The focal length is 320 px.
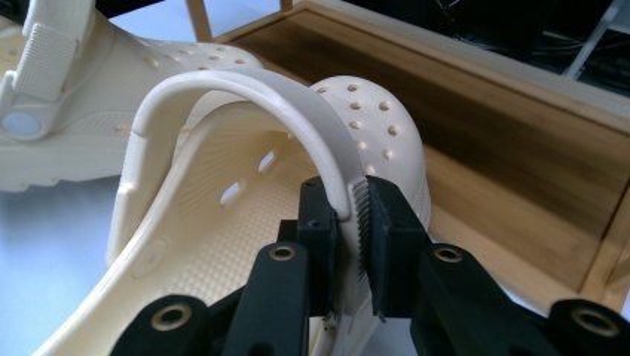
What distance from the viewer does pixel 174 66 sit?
22.2 cm

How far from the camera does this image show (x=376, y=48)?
0.393m

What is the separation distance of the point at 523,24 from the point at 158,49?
1755mm

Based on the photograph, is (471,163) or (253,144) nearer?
(253,144)

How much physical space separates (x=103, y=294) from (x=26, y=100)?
12.8 cm

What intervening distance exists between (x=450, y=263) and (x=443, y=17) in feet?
6.632

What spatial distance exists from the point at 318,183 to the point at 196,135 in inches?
2.73

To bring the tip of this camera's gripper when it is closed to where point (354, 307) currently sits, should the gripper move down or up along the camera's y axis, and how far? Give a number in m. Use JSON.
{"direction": "down", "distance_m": 0.028}

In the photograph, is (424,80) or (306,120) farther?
(424,80)

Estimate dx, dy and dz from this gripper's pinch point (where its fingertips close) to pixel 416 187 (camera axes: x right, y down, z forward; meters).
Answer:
(0.043, -0.002, 0.050)

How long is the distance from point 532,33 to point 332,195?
70.36 inches

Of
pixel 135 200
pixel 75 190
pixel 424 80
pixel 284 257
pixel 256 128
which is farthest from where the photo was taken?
pixel 424 80

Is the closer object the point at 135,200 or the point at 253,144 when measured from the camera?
the point at 135,200

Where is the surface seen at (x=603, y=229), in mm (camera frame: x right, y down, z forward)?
(203, 36, 225)

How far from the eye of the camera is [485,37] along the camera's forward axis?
5.741 ft

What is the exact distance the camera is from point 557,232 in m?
0.224

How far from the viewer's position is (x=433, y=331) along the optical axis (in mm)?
67

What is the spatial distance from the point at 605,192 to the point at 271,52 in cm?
35.2

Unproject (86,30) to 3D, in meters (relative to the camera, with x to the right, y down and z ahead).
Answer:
(-0.123, -0.080, 0.173)

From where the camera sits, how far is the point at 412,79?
1.147 ft

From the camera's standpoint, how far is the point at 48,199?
26.2 centimetres

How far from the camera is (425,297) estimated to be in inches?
2.65

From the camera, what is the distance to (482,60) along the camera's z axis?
410 millimetres

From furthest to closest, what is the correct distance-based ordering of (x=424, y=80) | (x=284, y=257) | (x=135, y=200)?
(x=424, y=80) → (x=135, y=200) → (x=284, y=257)

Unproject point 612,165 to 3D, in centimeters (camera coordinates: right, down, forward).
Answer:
(24.6, -1.0, 26.4)

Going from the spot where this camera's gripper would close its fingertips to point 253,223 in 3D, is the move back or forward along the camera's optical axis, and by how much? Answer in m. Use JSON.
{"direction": "forward", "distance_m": 0.076}

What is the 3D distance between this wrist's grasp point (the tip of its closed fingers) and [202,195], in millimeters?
89
